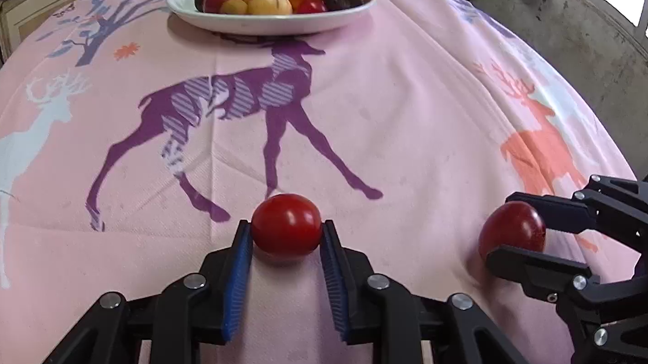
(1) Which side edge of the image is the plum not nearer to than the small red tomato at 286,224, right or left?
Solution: left
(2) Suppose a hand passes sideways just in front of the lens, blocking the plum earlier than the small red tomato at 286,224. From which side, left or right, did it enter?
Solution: right
